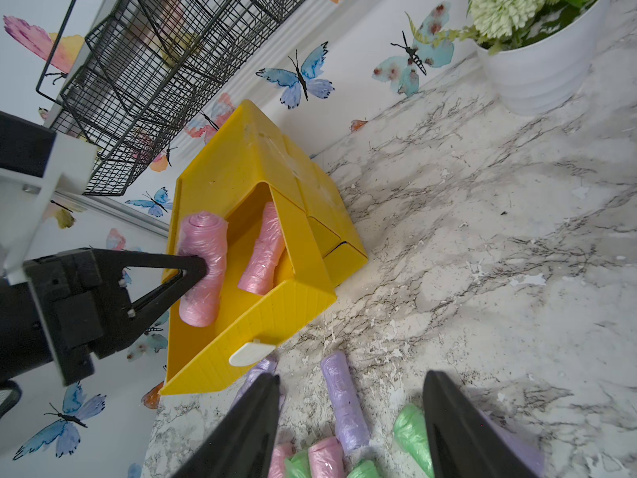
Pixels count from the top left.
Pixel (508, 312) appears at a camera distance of 0.28m.
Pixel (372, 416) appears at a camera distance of 0.34m.
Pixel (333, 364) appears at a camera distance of 0.37m.
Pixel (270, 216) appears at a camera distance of 0.31m.
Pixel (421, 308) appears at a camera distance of 0.35m.
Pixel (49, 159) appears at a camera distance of 0.18m.
